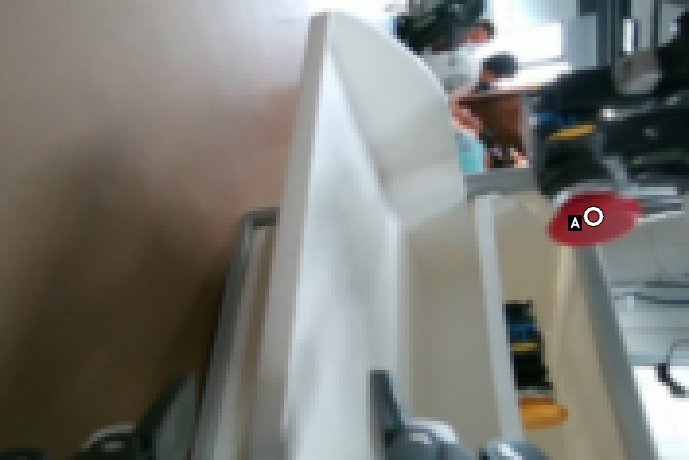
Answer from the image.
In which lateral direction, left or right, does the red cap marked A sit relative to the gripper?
right
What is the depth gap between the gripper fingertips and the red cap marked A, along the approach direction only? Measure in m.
0.098 meters
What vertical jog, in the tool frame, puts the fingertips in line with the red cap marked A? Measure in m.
up: 0.053 meters
